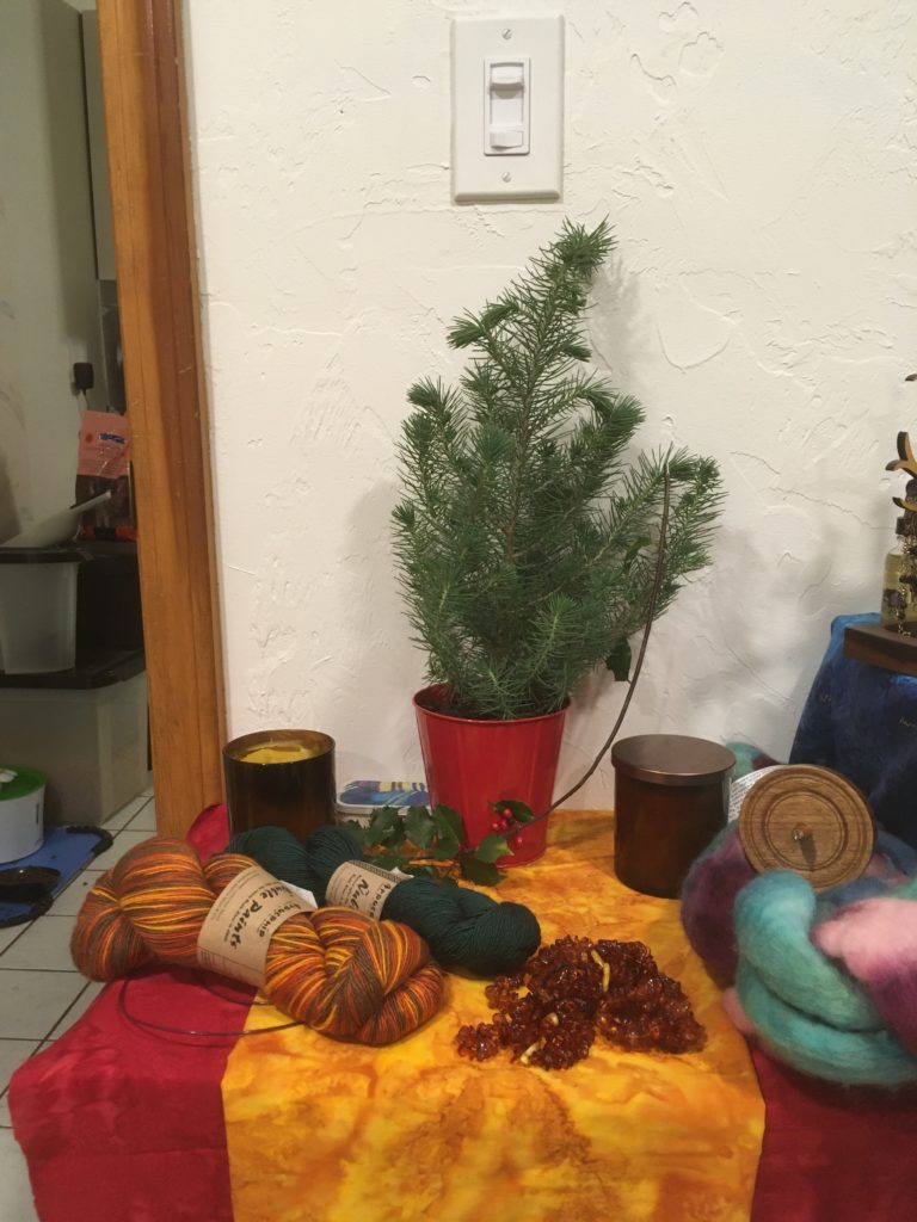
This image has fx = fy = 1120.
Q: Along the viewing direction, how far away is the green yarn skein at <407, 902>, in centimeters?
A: roughly 64.4 centimeters
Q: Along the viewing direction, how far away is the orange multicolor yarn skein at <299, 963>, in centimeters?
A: roughly 59.7 centimeters
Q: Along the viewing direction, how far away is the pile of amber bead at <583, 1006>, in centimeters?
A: roughly 61.0 centimeters
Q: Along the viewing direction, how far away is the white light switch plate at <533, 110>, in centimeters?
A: roughly 79.6 centimeters
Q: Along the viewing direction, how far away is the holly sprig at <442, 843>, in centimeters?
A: roughly 75.2 centimeters
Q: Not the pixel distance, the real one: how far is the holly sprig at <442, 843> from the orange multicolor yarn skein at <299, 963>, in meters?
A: roughly 0.175 meters
